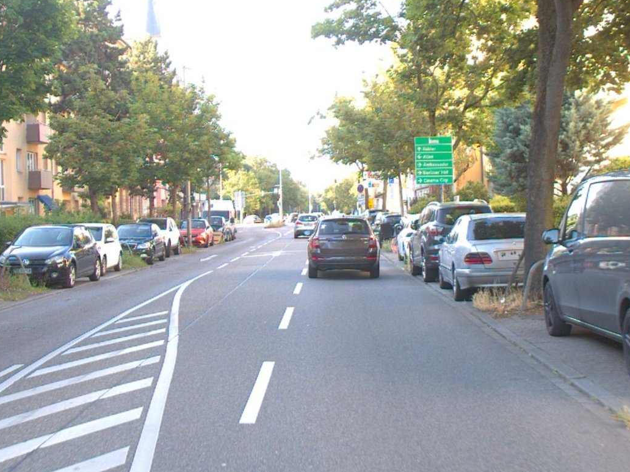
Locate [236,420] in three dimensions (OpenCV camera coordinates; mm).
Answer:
(-586, 1310, 7392)

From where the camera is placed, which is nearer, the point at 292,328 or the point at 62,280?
the point at 292,328

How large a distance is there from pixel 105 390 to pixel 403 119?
31021 millimetres

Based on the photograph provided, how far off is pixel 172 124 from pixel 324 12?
67.2ft

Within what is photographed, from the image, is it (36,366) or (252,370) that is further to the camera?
(36,366)

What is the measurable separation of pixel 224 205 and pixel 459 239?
1966 inches

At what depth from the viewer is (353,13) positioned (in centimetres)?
2677

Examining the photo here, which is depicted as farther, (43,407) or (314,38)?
(314,38)

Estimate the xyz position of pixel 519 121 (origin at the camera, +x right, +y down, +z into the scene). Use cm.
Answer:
(692, -370, 3320)

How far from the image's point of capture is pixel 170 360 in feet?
34.3

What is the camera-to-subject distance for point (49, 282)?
75.4ft

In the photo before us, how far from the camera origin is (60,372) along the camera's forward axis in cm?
1003

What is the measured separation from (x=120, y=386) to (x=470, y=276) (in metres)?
8.28

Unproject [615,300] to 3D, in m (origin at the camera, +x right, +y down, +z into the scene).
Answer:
(2.85, 0.58, 9.34)

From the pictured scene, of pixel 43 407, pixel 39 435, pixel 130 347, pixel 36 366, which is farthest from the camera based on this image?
pixel 130 347

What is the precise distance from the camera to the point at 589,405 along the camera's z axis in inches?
308

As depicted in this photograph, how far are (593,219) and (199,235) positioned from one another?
42.5 meters

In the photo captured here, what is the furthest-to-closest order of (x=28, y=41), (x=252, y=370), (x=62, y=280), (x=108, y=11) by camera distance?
(x=108, y=11), (x=62, y=280), (x=28, y=41), (x=252, y=370)

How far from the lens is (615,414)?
24.5 feet

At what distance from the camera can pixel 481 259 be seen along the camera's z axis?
52.4ft

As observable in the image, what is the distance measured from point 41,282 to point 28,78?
4.66 meters

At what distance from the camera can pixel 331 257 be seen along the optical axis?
2255 cm

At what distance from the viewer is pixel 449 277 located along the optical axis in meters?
19.2
